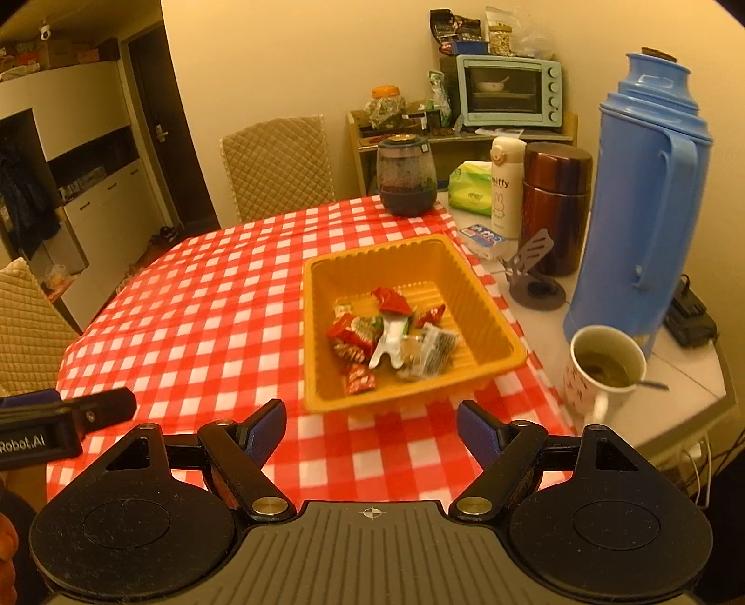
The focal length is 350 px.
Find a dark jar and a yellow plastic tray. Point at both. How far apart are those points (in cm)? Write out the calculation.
Dark jar: pixel (406, 175), depth ~ 65.0 cm
Yellow plastic tray: pixel (484, 298), depth ~ 37.8 cm
Offset in the image plane ~ 27.2 cm
Depth offset = 65.0 - 37.8 = 27.2 cm
Total distance = sqrt(offset in the image plane**2 + depth offset**2) = sqrt(27.2**2 + 27.2**2) = 38.5 cm
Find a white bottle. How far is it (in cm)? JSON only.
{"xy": [505, 186], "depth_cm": 53.8}
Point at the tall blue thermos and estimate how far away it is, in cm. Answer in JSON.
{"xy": [647, 196], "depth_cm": 21.9}
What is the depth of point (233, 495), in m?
0.061
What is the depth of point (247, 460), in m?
0.074
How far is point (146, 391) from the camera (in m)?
0.428
